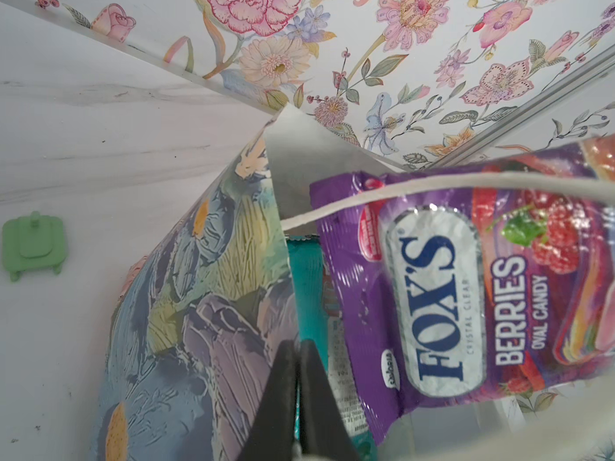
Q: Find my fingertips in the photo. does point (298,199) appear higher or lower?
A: higher
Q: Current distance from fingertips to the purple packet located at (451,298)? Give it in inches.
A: ~2.8 inches
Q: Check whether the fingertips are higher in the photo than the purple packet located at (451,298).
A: no
